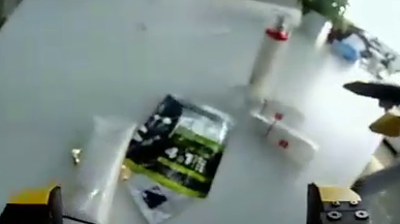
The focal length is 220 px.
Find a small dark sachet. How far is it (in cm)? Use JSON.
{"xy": [154, 198], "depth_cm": 21.5}
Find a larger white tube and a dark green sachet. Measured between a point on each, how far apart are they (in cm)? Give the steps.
Larger white tube: at (97, 180), depth ~ 19.4 cm
Dark green sachet: at (182, 145), depth ~ 28.1 cm
Offset in the image plane ~ 8.7 cm
Depth offset = 28.1 - 19.4 = 8.7 cm
Total distance = sqrt(offset in the image plane**2 + depth offset**2) = sqrt(8.7**2 + 8.7**2) = 12.3 cm
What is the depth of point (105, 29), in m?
0.546
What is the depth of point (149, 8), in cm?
75.5
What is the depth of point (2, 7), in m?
2.198
